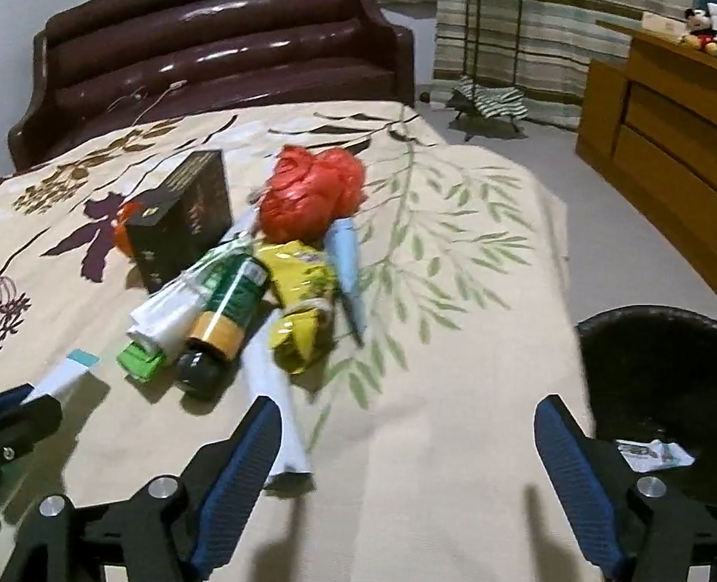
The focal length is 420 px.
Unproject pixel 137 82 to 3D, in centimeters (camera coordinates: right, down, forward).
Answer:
(-112.0, -101.7, 168.3)

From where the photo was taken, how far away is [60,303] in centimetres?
22.7

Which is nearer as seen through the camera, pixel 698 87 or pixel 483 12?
pixel 698 87

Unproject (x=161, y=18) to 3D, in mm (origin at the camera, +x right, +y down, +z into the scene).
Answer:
(-1062, -1384, 1656)

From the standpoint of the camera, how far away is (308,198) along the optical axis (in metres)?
0.23

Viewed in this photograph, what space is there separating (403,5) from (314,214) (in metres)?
2.43

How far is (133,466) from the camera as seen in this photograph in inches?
5.71

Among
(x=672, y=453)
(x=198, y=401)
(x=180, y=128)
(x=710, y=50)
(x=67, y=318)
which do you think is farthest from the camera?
(x=710, y=50)

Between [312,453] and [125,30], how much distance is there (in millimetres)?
2352

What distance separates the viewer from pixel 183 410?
16.7 centimetres

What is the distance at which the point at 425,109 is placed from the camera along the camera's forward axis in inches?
87.62

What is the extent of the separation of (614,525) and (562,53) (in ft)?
7.52

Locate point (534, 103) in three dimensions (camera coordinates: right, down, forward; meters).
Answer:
(0.910, -1.010, 1.932)

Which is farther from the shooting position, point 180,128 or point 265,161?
point 180,128

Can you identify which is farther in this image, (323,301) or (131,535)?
(323,301)

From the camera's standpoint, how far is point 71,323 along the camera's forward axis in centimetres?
21.2

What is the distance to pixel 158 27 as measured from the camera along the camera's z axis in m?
1.66

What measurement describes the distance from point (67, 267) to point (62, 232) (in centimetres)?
6.8

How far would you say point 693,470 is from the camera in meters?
0.29

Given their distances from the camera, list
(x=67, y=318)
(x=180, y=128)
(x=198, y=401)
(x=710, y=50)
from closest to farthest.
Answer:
1. (x=198, y=401)
2. (x=67, y=318)
3. (x=180, y=128)
4. (x=710, y=50)

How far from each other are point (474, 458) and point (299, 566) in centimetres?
7.3

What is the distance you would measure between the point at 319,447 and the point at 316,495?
19 mm

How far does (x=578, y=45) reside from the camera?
1.64 metres
